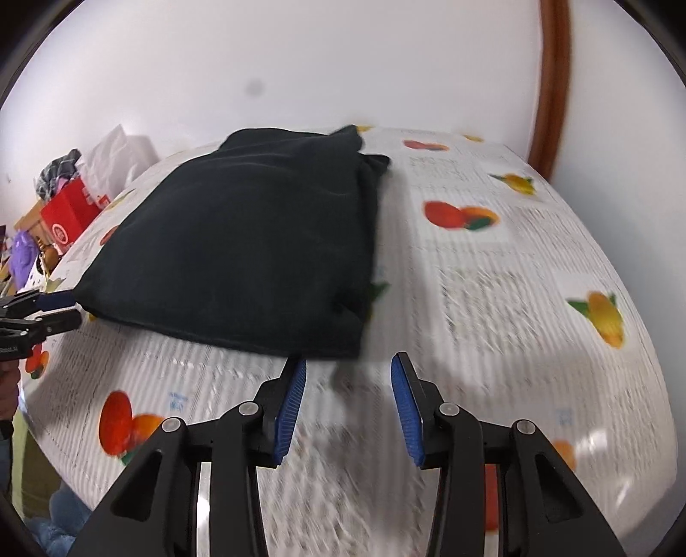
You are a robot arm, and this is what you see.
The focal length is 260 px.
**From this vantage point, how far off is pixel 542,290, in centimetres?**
Estimated at 18.5 cm.

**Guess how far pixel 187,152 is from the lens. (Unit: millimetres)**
I'd say 526 mm.

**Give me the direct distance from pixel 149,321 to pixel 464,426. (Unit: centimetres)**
18.6 cm or so.

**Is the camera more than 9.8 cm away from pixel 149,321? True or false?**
True

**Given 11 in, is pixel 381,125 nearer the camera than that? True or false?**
False

